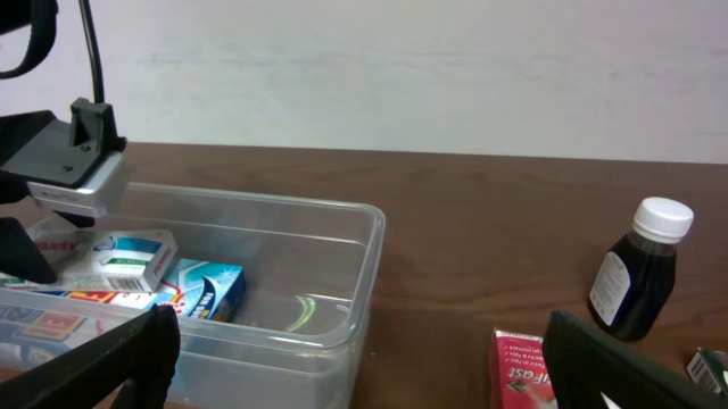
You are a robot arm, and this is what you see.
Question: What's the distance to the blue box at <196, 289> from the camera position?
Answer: Close to 29.7 centimetres.

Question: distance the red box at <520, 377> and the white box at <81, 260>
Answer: About 32.9 centimetres.

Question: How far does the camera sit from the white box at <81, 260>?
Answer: 28.5 centimetres from the camera.

